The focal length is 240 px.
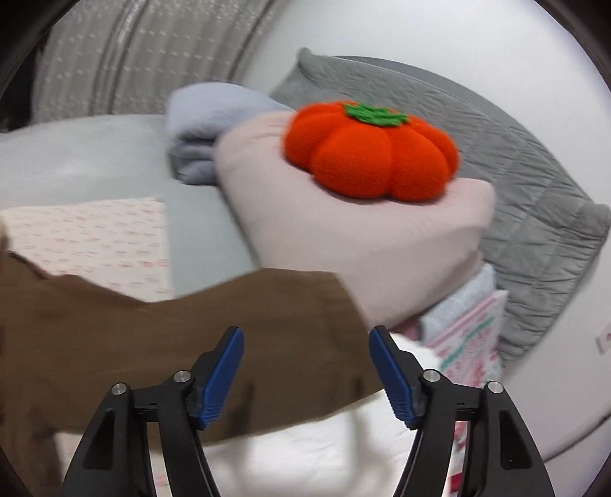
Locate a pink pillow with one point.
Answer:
(343, 244)

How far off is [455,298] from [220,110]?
73.7 centimetres

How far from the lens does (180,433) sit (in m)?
0.047

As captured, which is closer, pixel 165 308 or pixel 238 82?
pixel 165 308

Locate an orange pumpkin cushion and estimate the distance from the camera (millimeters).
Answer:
(372,151), 329 millimeters

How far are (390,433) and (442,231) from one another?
0.946 ft

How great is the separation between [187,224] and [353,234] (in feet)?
1.038

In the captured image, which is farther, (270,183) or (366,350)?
(270,183)

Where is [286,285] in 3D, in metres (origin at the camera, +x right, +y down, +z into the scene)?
(-0.022, 0.018, 0.240)

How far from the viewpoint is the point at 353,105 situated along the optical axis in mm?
402

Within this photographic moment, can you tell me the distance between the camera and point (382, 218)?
12.84 inches

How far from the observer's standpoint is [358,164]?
328 millimetres

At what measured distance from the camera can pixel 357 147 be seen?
1.091ft

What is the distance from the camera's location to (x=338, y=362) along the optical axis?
0.568 ft

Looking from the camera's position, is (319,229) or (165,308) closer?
(165,308)

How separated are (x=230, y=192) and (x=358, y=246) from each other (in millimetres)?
302

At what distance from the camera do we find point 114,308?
0.220 metres

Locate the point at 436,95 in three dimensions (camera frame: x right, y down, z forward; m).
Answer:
(0.469, -0.625, 0.584)

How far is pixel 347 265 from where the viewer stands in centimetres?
29.7
